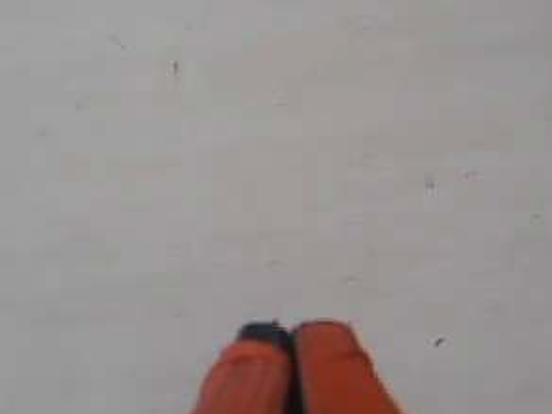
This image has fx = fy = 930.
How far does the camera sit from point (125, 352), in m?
roughly 0.363 meters
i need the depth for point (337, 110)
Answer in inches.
roughly 18.2 inches
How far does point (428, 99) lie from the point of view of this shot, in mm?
roughly 458 millimeters
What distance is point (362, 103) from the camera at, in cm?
roughly 46.5 centimeters
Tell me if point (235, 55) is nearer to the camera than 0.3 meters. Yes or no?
no
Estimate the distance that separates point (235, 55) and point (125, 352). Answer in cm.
roughly 21.5 centimeters
